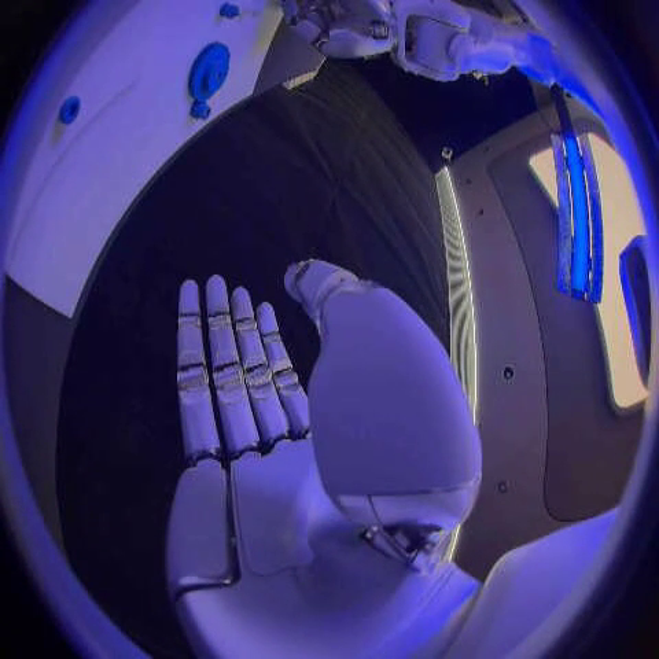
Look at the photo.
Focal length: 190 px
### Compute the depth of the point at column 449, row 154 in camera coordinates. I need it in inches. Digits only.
71.7

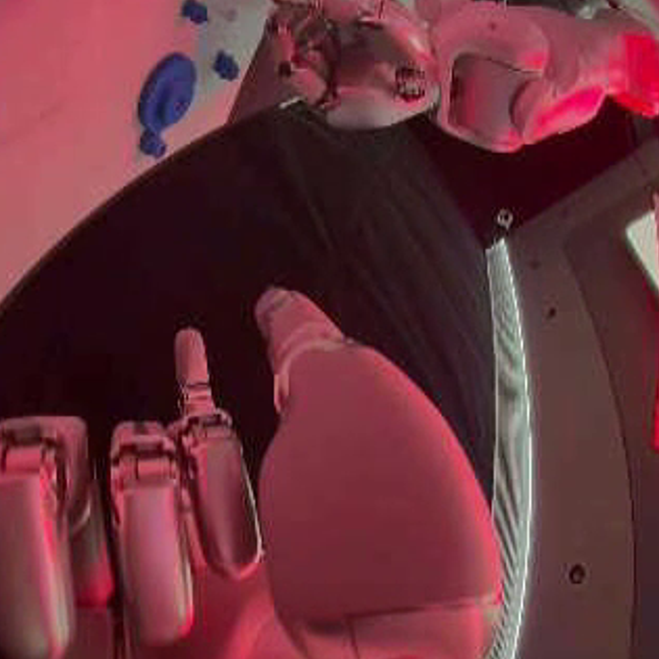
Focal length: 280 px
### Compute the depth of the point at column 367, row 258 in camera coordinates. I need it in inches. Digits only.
44.2

